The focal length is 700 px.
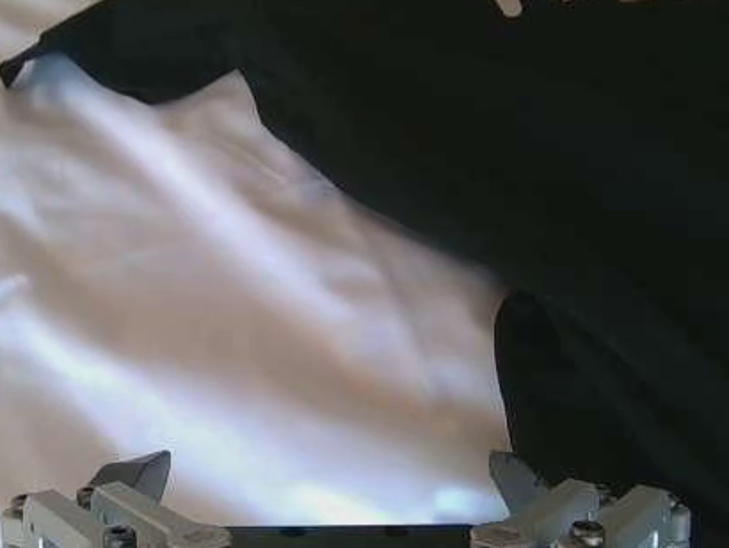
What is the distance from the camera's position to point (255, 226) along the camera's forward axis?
1.153ft

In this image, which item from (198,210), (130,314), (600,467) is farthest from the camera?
(198,210)

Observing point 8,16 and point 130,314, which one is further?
point 8,16

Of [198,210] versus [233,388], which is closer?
[233,388]

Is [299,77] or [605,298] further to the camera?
[299,77]

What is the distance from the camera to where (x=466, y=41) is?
0.416m

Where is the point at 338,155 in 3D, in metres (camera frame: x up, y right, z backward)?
(0.059, -0.014, -0.356)

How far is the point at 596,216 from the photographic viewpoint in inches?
12.80

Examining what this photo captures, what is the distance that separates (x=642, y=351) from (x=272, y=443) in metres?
0.148

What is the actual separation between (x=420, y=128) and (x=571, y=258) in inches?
4.19

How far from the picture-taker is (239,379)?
0.296m

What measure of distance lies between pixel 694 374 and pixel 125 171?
296 mm

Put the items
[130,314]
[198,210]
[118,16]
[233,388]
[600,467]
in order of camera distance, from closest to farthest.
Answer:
[600,467] → [233,388] → [130,314] → [198,210] → [118,16]

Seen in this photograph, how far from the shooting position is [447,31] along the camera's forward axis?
42.4 cm

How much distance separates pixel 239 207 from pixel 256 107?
65 mm

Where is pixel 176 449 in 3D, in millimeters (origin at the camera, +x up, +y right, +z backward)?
(-72, -77, -278)

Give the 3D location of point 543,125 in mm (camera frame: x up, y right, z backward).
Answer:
(74, 88, -362)

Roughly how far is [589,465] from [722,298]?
95mm

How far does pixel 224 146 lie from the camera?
1.274ft

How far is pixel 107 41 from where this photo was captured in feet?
1.386

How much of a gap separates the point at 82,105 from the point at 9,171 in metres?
0.062

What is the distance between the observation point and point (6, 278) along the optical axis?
34.4 centimetres

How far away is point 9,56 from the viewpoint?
18.49 inches
